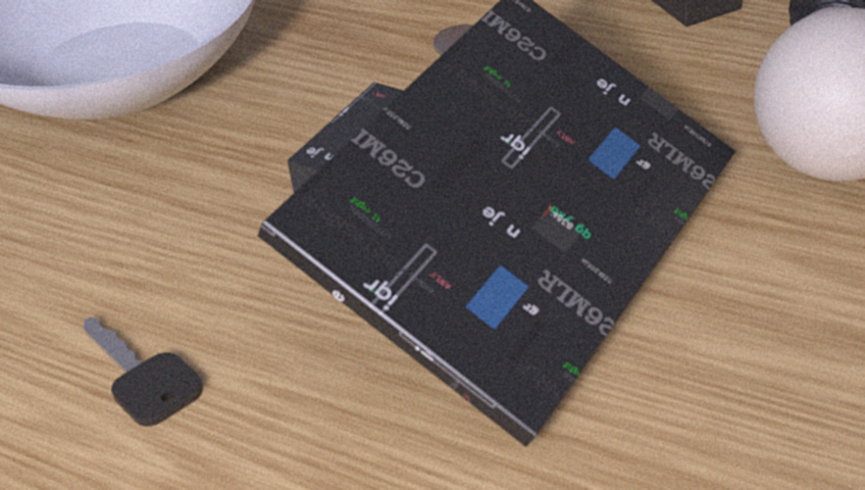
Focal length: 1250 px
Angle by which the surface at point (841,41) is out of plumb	67°
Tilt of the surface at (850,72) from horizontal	44°
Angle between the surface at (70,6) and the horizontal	41°
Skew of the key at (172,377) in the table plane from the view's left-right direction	49°
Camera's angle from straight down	50°
